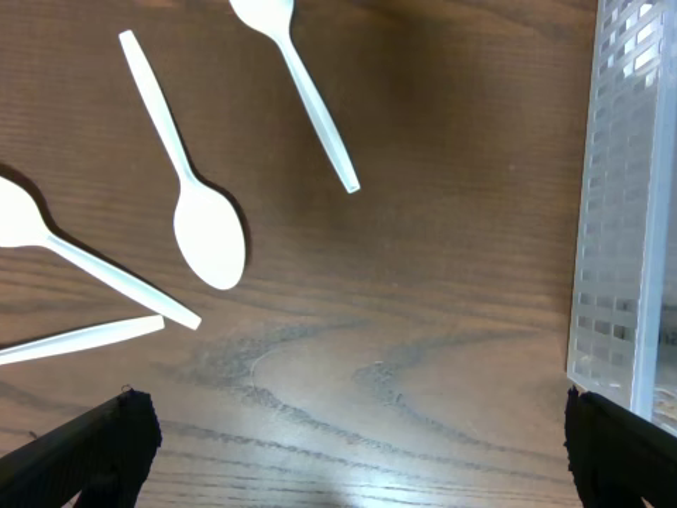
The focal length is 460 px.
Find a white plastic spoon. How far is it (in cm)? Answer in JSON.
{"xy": [263, 20], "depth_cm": 27.9}
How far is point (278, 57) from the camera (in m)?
0.280
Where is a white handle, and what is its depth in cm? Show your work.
Location: (109, 274)
Edge pixels: (48, 239), (198, 325)
Apparent span = √((198 − 48)² + (325 − 239)²) = 173 px
Actual span ≈ 10.2 cm
Distance from the camera = focal length × actual span ÷ apparent span = 460 × 10.2 ÷ 173 = 27.1 cm
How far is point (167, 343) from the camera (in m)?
0.276
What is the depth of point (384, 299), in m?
0.280
